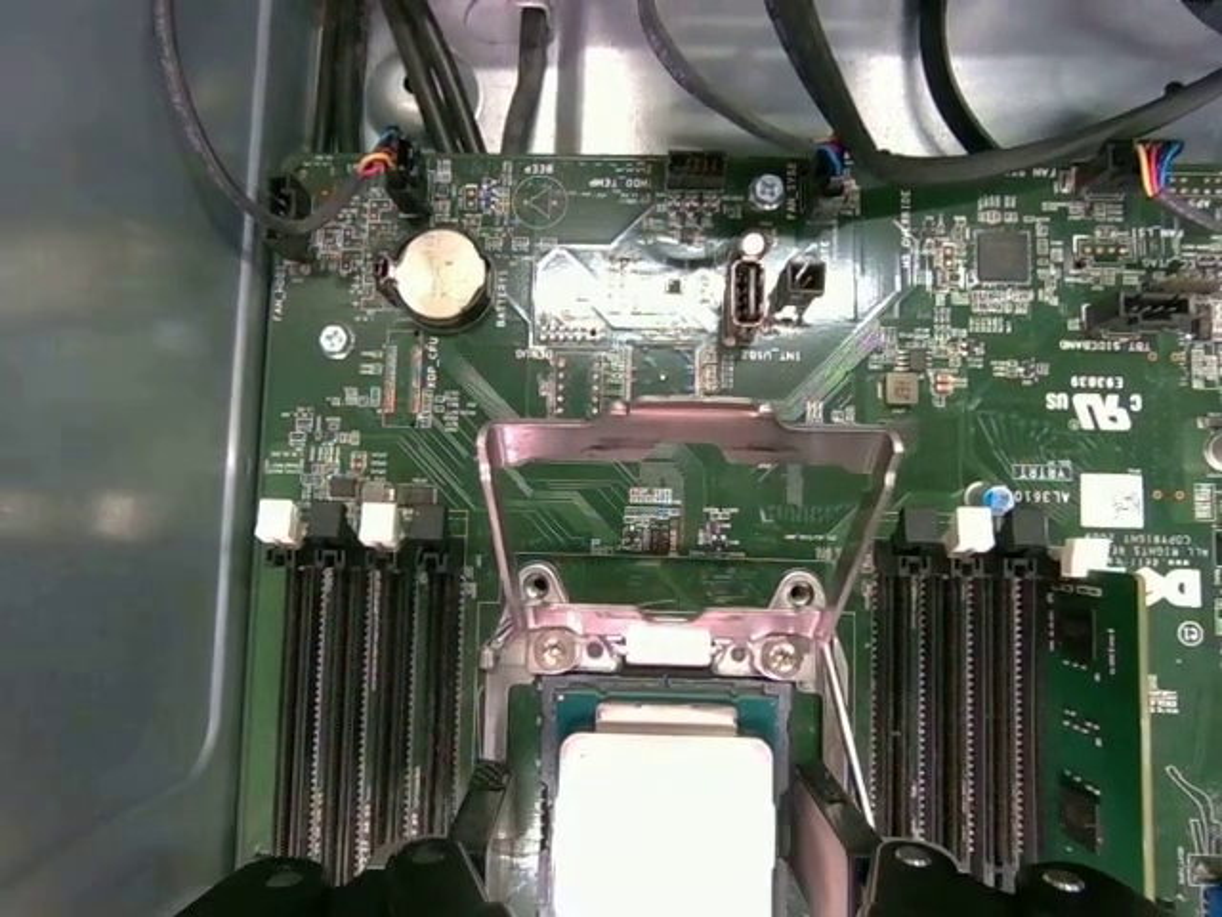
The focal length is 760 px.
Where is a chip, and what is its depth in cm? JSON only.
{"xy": [1003, 249], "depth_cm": 16.4}
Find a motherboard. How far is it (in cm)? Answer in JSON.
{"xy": [1024, 325], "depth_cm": 16.3}
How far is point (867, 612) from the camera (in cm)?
15.8
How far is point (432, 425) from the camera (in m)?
0.17
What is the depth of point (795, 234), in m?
0.17
